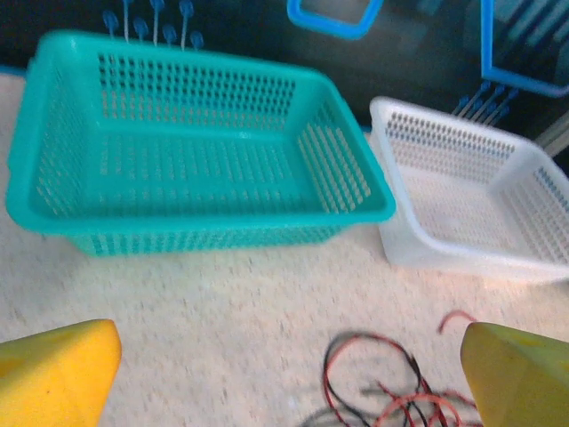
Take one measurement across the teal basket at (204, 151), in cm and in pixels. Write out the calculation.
Real size ≈ 35.7 cm
Edge pixels: (14, 131), (390, 191)
Size in pixels = √((390 − 14)² + (191 − 131)²) = 381 px
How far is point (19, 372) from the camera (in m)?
0.065
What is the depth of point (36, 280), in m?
0.315
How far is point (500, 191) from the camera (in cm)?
62.6
